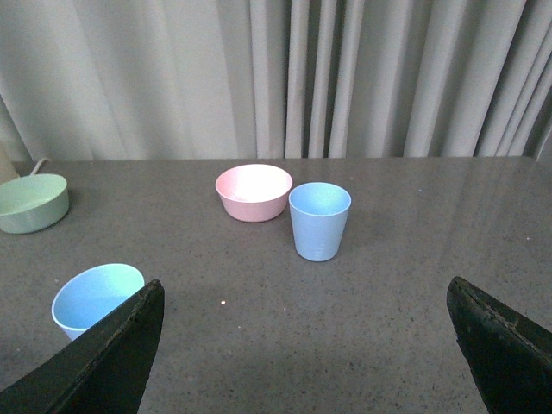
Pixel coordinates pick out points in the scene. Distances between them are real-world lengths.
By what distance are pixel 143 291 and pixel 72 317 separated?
26.9 cm

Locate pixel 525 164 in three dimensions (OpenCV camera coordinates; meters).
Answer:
(0.501, -0.094, 0.684)

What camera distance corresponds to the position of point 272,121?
66.3cm

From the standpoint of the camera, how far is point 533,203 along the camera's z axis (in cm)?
56.0

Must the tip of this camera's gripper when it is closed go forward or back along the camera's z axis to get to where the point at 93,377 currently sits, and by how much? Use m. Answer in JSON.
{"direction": "back", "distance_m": 0.034}

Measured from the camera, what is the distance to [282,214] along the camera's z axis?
1.771 feet

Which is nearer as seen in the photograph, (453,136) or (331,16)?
(331,16)

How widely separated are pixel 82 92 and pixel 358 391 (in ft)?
2.22

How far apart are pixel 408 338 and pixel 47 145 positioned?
2.530ft

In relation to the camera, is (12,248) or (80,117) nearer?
(12,248)

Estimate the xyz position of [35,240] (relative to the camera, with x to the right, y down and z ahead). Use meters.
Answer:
(-0.350, 0.042, 0.495)

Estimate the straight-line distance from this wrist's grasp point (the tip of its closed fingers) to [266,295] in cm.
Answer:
31.1

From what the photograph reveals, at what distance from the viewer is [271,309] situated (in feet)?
1.26

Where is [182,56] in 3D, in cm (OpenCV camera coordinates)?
(-16.6, -27.3, 60.3)

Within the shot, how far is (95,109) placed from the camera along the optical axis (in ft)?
2.18

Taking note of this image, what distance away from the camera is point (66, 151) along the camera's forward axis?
729mm

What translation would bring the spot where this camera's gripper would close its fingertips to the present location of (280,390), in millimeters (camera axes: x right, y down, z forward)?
(-4, 139, 207)

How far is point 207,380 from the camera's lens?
0.32 meters

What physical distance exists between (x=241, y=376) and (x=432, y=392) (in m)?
0.17

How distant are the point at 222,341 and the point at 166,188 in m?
0.35

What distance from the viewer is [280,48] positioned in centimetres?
59.4

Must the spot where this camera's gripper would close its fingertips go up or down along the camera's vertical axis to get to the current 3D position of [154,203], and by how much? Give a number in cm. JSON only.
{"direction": "up", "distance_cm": 3.4}

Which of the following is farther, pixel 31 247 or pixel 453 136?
pixel 453 136

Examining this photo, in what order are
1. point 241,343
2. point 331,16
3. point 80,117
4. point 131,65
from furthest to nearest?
point 80,117
point 131,65
point 331,16
point 241,343

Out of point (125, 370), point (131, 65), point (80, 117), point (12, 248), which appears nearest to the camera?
point (125, 370)

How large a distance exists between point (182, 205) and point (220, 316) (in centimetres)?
24.6

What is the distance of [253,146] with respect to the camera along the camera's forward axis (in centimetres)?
70.3
